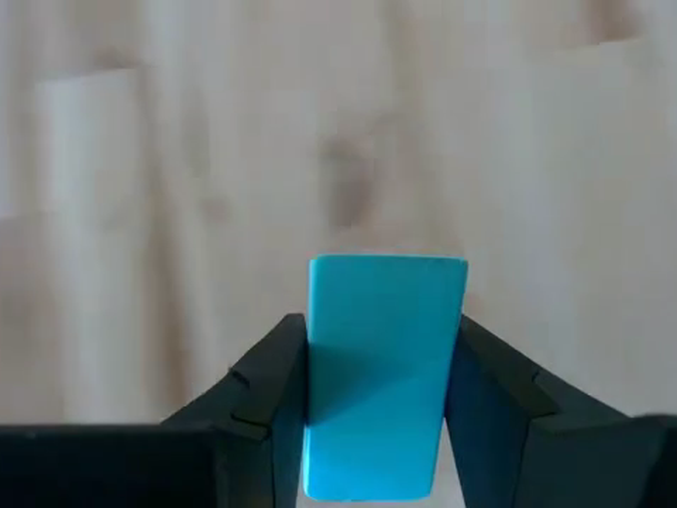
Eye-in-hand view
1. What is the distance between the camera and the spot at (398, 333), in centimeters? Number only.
8.6
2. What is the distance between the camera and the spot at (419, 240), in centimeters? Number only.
16.1
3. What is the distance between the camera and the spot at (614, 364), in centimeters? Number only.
15.7
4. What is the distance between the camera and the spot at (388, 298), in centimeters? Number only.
8.5
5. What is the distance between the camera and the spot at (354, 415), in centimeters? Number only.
8.9
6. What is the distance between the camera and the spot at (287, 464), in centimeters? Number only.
7.4
